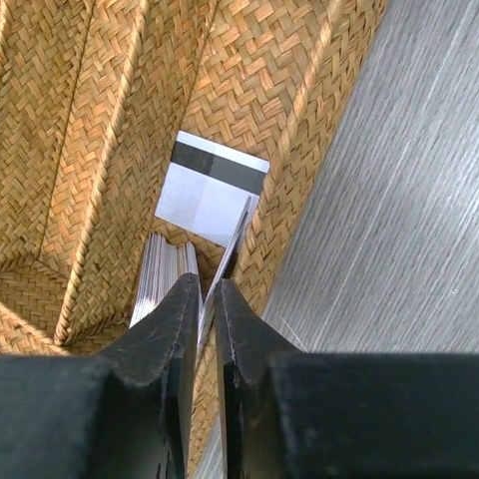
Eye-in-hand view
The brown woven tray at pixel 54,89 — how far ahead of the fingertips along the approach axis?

158 mm.

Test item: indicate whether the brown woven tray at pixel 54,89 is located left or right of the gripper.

Left.

